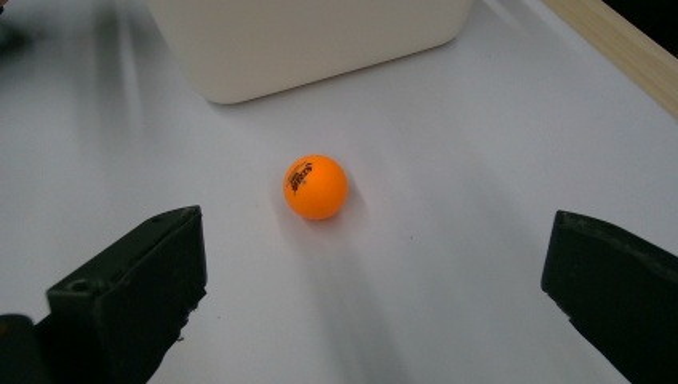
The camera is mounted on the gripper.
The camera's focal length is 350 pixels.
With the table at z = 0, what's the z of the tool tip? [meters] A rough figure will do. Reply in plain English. The fingertips are 0.11 m off the table.
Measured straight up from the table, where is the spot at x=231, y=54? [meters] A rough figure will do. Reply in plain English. Relative to the table, the height of the spot at x=231, y=54 is 0.05 m.
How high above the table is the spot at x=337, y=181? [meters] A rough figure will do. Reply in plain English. Measured up from the table, the spot at x=337, y=181 is at 0.03 m.
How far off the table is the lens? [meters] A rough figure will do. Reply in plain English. The camera is 0.21 m above the table.
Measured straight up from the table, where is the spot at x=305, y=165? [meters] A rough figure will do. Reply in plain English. The spot at x=305, y=165 is 0.04 m above the table.
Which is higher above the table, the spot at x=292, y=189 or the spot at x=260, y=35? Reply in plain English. The one that's higher is the spot at x=260, y=35.
